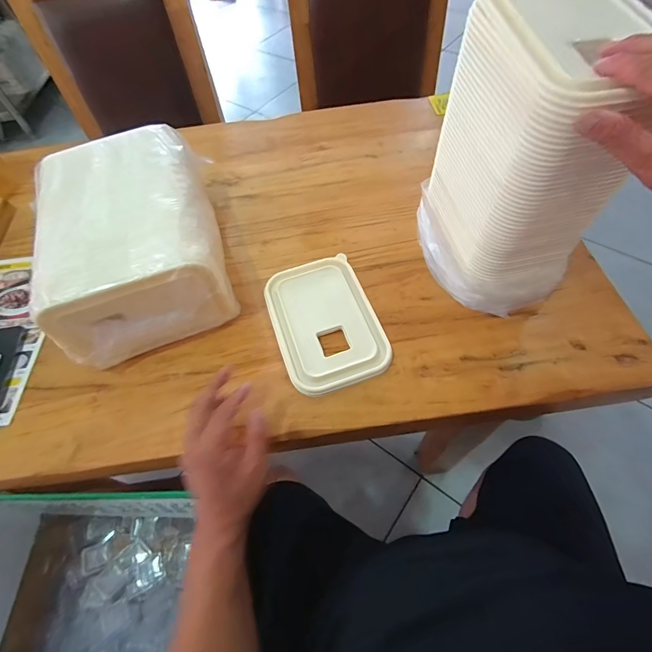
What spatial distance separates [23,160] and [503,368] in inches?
38.53

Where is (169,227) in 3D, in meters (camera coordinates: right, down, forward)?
(-0.183, -0.115, 0.425)

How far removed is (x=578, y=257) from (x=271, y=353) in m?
0.469

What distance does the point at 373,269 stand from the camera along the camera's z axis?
550 mm

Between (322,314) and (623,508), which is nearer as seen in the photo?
(322,314)

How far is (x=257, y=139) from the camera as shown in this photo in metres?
0.755

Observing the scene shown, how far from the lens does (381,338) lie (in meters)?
0.477

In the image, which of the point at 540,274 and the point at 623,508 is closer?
the point at 540,274

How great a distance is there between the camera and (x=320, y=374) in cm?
45.8

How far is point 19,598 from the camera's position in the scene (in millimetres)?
528

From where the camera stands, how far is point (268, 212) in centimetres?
63.8

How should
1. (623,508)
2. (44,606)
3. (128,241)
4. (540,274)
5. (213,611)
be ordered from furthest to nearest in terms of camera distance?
(623,508) → (44,606) → (540,274) → (128,241) → (213,611)

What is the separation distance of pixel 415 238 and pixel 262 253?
24.3cm

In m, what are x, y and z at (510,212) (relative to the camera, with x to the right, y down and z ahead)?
(0.194, -0.120, 0.383)

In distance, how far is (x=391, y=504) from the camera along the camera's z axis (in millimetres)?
1066

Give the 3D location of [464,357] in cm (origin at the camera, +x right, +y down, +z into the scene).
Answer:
(17.8, 4.1, 46.7)

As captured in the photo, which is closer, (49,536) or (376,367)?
(376,367)

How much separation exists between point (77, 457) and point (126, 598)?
0.927 ft

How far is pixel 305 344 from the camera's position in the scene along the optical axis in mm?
478

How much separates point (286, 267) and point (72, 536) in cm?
57.0

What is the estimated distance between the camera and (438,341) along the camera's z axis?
0.483m

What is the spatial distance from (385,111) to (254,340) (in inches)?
22.92

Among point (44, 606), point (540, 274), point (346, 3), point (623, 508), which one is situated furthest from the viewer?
point (623, 508)
